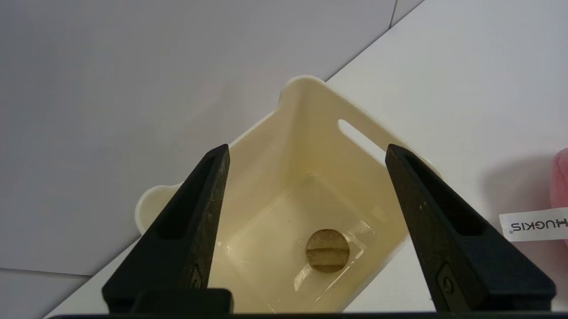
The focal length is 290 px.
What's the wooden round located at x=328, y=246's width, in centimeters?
About 4 cm across.
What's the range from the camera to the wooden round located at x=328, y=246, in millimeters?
The wooden round located at x=328, y=246 sits about 250 mm away.
